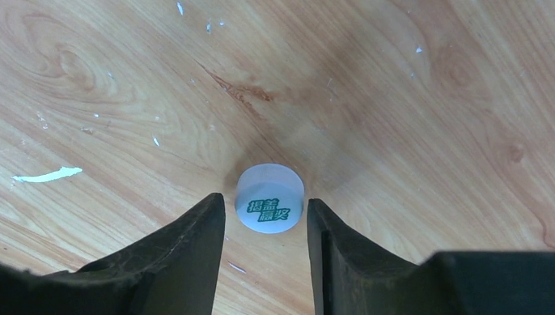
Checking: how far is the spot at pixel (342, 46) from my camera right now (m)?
0.120
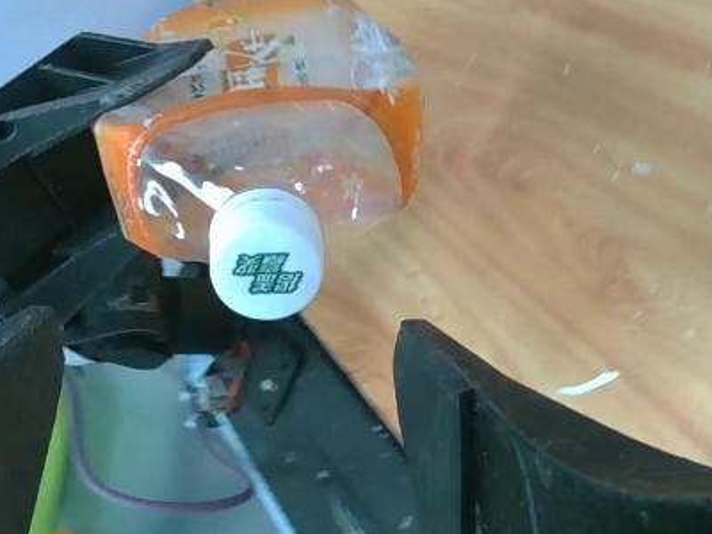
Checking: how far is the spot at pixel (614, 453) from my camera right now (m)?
0.084
